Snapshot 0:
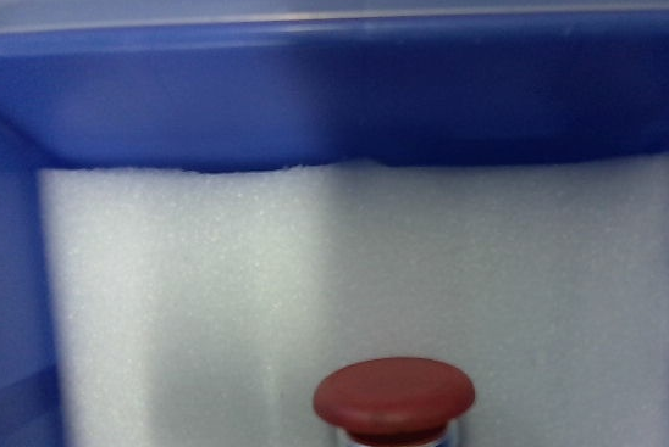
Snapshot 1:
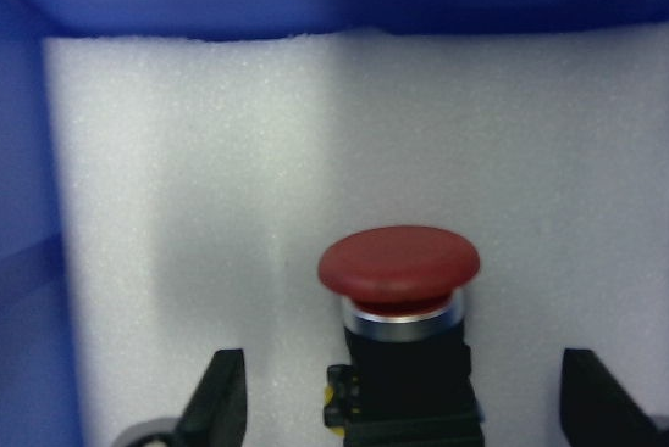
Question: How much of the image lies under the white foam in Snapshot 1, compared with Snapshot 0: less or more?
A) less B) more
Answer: B

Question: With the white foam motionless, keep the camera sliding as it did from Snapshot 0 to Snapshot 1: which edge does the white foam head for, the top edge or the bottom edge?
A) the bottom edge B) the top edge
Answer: B

